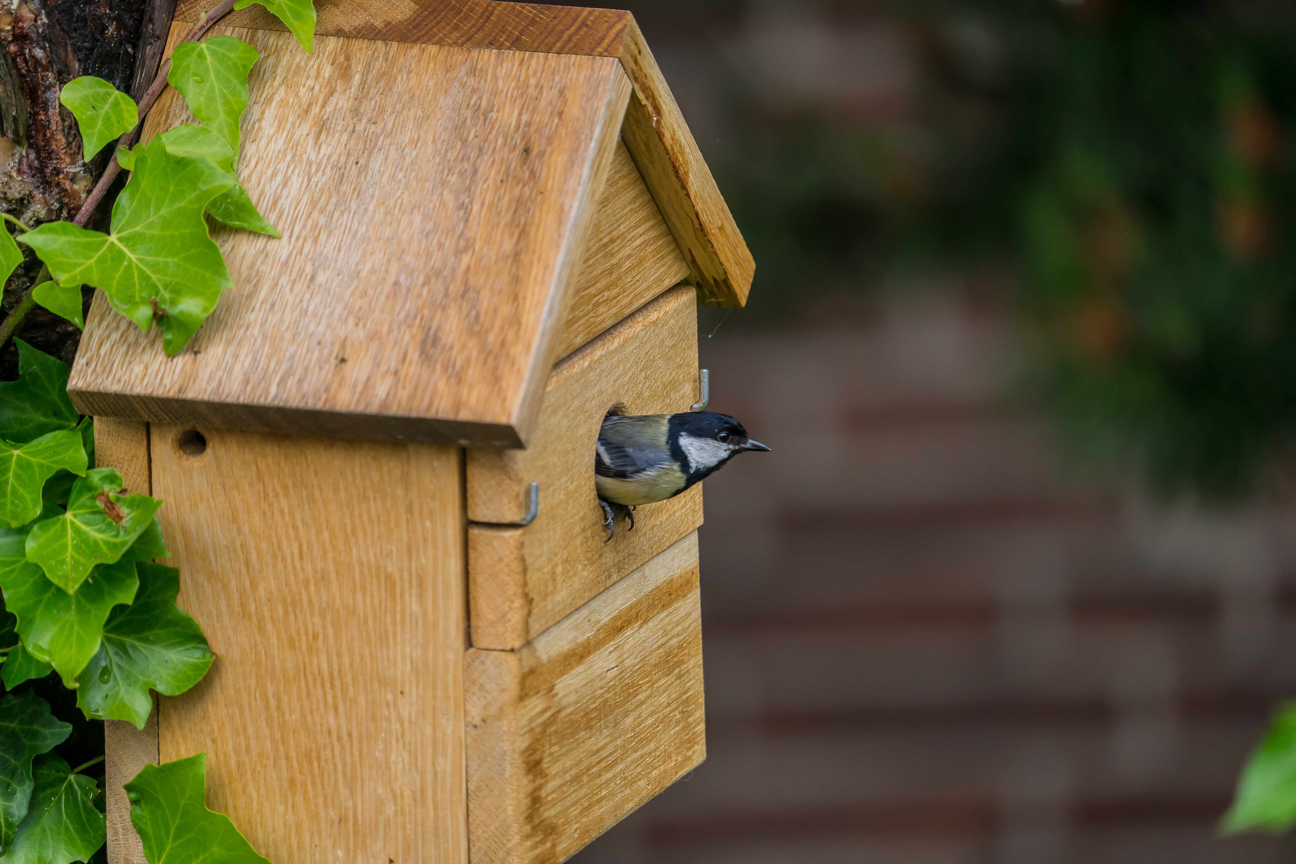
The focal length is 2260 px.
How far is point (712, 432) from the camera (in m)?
0.856
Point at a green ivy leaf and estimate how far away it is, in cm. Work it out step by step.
Location: (149, 246)
Endpoints: (110, 303), (211, 163)
Span in the image = sqrt((211 - 110)**2 + (303 - 163)**2) = 173 px
Real span ~ 5.7 cm
Distance from the camera = focal length * real span / span in the image = 2260 * 5.7 / 173 = 74.5 cm
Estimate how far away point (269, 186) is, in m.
0.787
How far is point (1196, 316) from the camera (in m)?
1.115
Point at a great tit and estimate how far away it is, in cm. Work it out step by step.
Location: (661, 457)
Endpoints: (594, 482), (741, 426)
Span in the image = sqrt((741 - 594)**2 + (482 - 426)**2) = 157 px
Real span ~ 5.8 cm
Distance from the camera = focal length * real span / span in the image = 2260 * 5.8 / 157 = 83.5 cm
